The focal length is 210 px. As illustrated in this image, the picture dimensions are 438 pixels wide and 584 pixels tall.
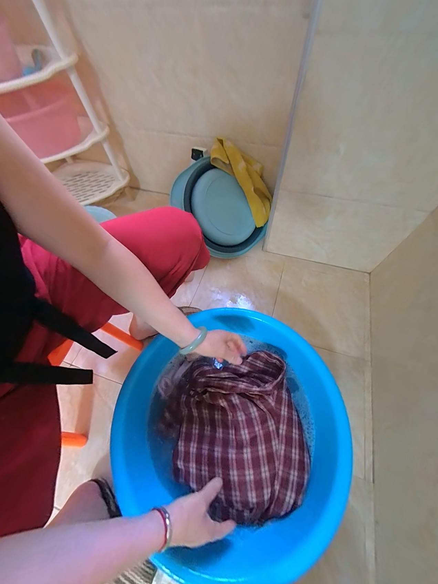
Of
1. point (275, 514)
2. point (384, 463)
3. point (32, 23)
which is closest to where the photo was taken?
point (275, 514)

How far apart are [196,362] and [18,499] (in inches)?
15.29

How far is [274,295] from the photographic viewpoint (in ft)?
2.542

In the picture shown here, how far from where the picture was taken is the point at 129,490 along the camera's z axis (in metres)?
0.413

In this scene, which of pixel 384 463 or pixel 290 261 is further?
pixel 290 261

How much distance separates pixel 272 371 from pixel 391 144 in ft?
2.008

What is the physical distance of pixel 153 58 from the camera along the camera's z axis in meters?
0.626

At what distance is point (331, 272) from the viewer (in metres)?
0.808

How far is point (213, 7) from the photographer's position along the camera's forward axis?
1.668 ft

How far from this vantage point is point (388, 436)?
489mm

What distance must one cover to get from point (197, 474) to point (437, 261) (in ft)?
2.424

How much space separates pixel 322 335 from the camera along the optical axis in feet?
2.254

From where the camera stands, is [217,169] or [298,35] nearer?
[298,35]

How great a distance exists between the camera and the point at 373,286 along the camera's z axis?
2.412ft

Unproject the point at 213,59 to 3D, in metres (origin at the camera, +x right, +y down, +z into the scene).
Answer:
(-0.017, -0.678, 0.604)

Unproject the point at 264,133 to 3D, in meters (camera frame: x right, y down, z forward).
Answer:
(0.150, -0.516, 0.677)

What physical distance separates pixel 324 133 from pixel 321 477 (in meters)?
0.761

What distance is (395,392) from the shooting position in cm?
51.1

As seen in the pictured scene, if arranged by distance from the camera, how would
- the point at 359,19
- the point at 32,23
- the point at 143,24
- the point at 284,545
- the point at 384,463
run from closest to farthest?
the point at 359,19, the point at 284,545, the point at 384,463, the point at 143,24, the point at 32,23

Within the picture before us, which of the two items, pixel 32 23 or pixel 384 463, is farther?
pixel 32 23

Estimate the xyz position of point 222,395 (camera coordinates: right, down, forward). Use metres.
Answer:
(0.008, 0.249, 0.502)

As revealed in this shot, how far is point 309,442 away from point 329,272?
57.8 centimetres

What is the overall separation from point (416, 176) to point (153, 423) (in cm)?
90.2
